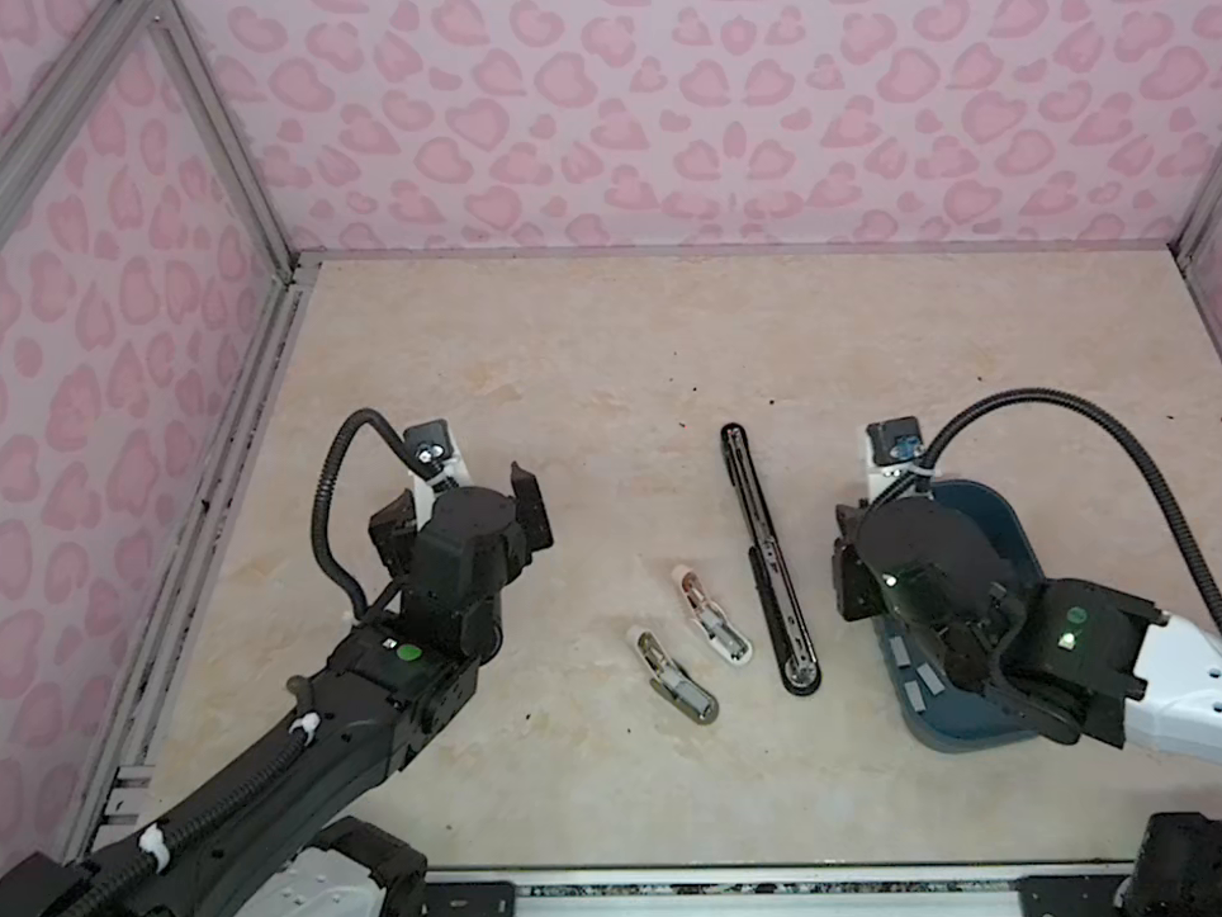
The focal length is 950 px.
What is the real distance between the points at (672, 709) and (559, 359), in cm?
43.2
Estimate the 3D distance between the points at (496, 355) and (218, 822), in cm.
69.4
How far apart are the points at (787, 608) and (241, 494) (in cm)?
59.6
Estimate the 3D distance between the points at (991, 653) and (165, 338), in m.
0.904
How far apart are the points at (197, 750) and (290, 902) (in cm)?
32.7
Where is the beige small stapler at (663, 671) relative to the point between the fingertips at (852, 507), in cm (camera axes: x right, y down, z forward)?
-15.8, 16.5, 8.3
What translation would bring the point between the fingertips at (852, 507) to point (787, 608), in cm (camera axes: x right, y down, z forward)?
-4.1, 11.6, 11.4
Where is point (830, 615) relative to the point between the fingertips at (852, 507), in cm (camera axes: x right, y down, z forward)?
0.3, 13.0, 13.7
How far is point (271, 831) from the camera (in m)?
0.493
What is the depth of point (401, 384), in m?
1.107
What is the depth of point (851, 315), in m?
1.173
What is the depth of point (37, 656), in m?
0.826
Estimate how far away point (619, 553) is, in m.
0.964
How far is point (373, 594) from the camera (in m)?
0.655
